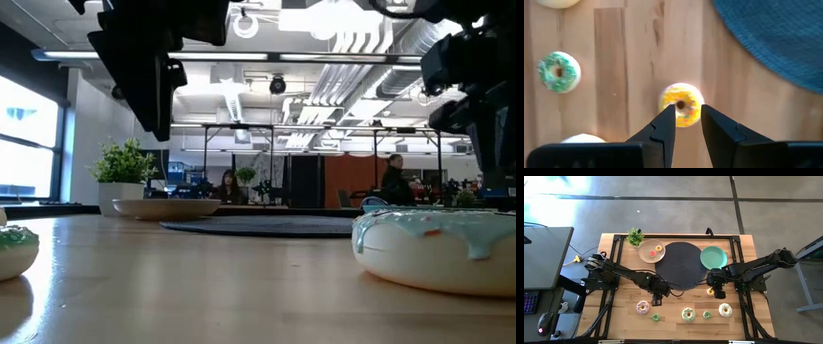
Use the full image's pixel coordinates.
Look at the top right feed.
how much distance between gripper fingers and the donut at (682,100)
Roughly 2.6in.
